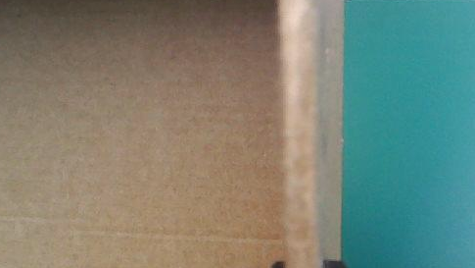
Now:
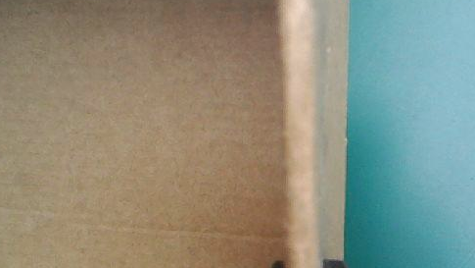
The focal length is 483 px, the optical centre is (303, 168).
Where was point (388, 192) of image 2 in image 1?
[433, 264]
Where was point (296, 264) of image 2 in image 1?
moved
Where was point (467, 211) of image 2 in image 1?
out of view
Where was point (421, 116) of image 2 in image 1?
[456, 216]
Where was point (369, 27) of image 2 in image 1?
[425, 161]
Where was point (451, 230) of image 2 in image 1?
out of view
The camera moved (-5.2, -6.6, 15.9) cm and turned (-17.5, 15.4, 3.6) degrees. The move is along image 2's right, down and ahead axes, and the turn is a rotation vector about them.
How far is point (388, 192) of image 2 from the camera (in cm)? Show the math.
Same point in image 1: (433, 264)
Lens distortion: small
With the camera's turn undone = (433, 264) rotated by (17.5, -15.4, -3.6) degrees = (300, 110)
Disparity in x = 300 - 388 = -88 px
Pixels from centre = 300 - 303 = -3 px
Depth = (focal length · move right - pixels from centre · move ahead) / disparity = (483 · (-5.2) - (-3) · 15.9) / (-88) = (-2511.6 - (-47.7)) / (-88) = -2463.9 / (-88) = 28.0 cm
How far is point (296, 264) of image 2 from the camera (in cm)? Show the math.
Same point in image 1: it moved, so can't triangulate
Estimated depth ≈ 8.0 cm
